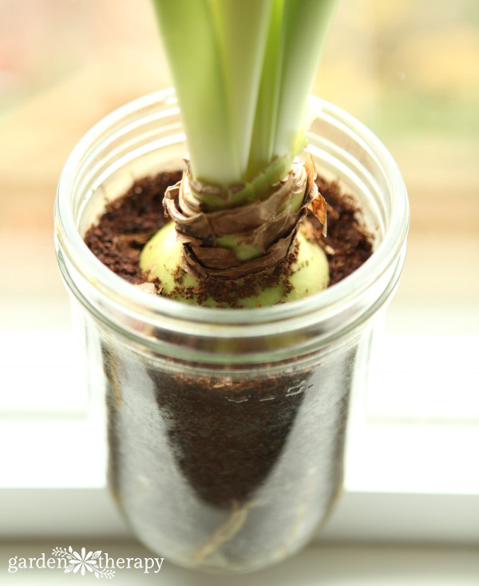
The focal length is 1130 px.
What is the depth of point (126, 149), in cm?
34.8
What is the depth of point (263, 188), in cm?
29.4
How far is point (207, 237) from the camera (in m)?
0.297
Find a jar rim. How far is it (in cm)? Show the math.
Pixel: (225, 316)
Edge pixels: (57, 239), (402, 249)
Apparent size = √((402 - 57)² + (249 - 239)²) = 345 px
True size ≈ 9.0 cm
Depth = focal length × true size / apparent size = 1130 × 9.0 / 345 = 29.5 cm
